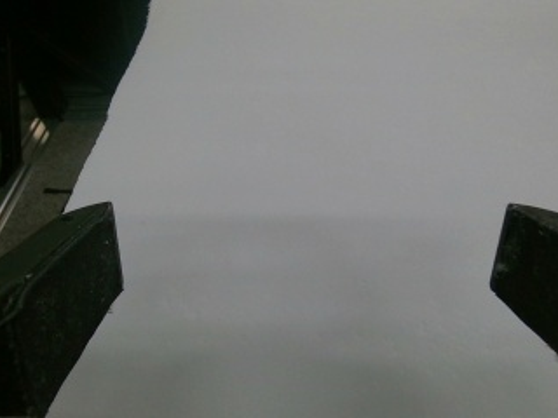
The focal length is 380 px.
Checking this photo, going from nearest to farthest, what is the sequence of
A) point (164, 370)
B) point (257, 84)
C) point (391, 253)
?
point (164, 370) < point (391, 253) < point (257, 84)

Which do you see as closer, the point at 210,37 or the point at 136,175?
the point at 136,175

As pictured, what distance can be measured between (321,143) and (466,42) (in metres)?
0.170

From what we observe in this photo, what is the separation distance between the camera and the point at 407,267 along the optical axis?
0.160 meters

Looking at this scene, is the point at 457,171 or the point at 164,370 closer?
the point at 164,370

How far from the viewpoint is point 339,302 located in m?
0.148

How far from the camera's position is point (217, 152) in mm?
205

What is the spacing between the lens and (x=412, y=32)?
0.301 m

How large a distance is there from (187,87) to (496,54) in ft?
0.735

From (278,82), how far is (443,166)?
0.118 m

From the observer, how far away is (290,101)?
0.238m

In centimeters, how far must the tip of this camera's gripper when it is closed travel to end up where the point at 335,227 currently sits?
6.5

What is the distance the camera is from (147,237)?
166 mm

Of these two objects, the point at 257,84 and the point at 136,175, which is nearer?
the point at 136,175

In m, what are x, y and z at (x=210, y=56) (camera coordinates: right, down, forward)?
(-0.050, -0.110, 0.271)

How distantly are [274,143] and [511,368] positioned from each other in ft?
0.479

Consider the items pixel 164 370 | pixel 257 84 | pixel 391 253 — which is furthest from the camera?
pixel 257 84

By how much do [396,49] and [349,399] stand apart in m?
0.251

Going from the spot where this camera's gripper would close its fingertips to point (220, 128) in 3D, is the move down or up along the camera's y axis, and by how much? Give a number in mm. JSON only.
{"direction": "up", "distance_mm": 49}

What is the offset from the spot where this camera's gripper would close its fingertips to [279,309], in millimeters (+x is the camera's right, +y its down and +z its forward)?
(-6, 36, 33)

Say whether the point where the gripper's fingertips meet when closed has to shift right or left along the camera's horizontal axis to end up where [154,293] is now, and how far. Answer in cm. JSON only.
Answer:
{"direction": "left", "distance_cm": 5.5}

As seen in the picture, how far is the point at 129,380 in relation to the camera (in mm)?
122

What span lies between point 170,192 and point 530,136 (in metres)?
0.203

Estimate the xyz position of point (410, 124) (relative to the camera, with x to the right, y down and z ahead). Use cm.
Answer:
(7.7, -5.0, 22.5)

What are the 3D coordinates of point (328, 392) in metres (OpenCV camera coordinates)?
(0.016, 0.060, 0.123)

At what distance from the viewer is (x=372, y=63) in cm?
27.0

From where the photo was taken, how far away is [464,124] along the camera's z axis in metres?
0.226
